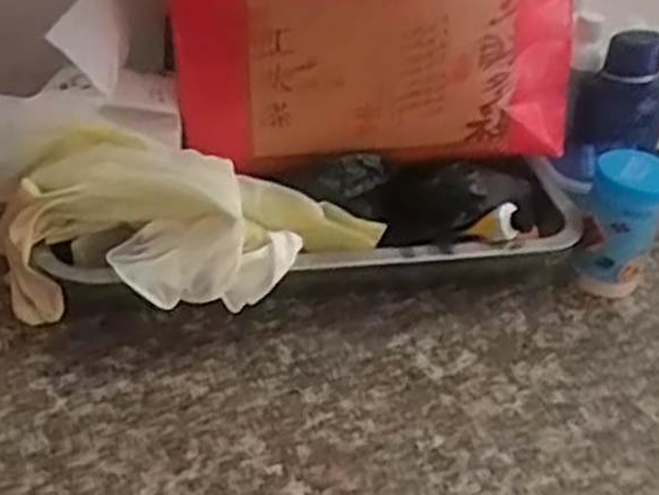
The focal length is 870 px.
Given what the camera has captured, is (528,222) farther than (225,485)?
Yes

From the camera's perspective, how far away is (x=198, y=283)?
1.575 feet

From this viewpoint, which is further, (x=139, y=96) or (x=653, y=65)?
(x=653, y=65)

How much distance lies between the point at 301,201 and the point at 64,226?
0.14 m

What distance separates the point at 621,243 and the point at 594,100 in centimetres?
16.0

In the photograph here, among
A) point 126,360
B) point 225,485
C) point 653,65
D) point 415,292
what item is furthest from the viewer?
point 653,65

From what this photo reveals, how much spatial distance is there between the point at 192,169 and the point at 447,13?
0.584 feet

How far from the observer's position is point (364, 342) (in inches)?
21.11

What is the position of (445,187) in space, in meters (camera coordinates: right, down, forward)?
(0.073, -0.038, 0.552)

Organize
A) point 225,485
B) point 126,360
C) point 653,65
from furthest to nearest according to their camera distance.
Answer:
point 653,65 → point 126,360 → point 225,485

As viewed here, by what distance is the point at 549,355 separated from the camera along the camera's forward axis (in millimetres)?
540

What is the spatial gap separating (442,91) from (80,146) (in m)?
0.23

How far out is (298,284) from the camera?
555mm

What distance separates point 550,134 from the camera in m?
0.59

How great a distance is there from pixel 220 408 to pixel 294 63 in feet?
0.68

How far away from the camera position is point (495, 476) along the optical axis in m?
0.46

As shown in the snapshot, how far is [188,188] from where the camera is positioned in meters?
0.49

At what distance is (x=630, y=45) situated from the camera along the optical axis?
2.123 feet

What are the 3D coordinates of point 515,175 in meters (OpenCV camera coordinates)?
(0.123, -0.048, 0.582)

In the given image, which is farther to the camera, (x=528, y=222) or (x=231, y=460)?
(x=528, y=222)

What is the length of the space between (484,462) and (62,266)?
0.857 ft

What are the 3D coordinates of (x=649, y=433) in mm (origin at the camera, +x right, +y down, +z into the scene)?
(180, 105, 498)

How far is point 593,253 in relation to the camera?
577 millimetres
